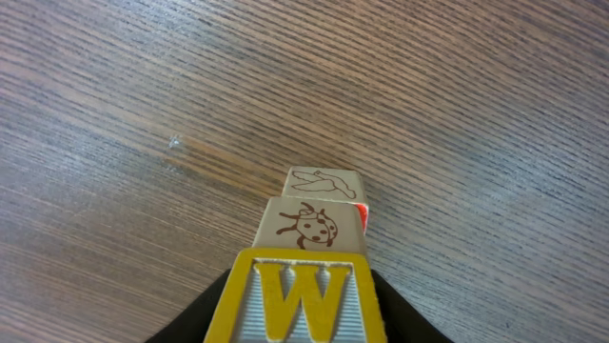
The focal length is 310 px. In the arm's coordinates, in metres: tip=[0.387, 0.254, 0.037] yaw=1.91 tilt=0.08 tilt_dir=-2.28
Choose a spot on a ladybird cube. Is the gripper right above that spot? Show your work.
Ladybird cube: pixel (307, 224)
Where the gripper would land: (306, 212)
Gap right in the picture: about 0.002 m
Gap up in the picture: about 0.021 m (measured in the arm's xy plane; from this camera angle, the point appears below the landing spot)
Picture right, in the arm's axes = (cos(yaw), sin(yaw)) = (cos(1.91), sin(1.91)) = (-0.333, 0.943)
Picture up, in the arm's axes = (-sin(yaw), cos(yaw)) = (-0.943, -0.333)
Move = gap right * picture right + gap up * picture up = 0.002 * (-0.333, 0.943) + 0.021 * (-0.943, -0.333) = (-0.020, -0.005) m
Target = tip + move = (0.387, 0.254) + (-0.020, -0.005) = (0.367, 0.249) m
Length of the move = sqrt((-0.020)^2 + (-0.005)^2) = 0.021 m
Lined up (within 0.02 m)? 0.021 >= 0.02, so no
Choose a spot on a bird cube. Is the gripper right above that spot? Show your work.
Bird cube: pixel (320, 184)
Where the gripper would land: (306, 212)
Gap right in the picture: about 0.005 m
Gap up in the picture: about 0.021 m
Picture right, in the arm's axes = (cos(yaw), sin(yaw)) = (cos(1.91), sin(1.91)) = (-0.333, 0.943)
Picture up, in the arm's axes = (-sin(yaw), cos(yaw)) = (-0.943, -0.333)
Move = gap right * picture right + gap up * picture up = 0.005 * (-0.333, 0.943) + 0.021 * (-0.943, -0.333) = (-0.021, -0.002) m
Target = tip + move = (0.387, 0.254) + (-0.021, -0.002) = (0.366, 0.252) m
Length of the move = sqrt((-0.021)^2 + (-0.002)^2) = 0.021 m
Lined up (within 0.02 m)? 0.021 >= 0.02, so no
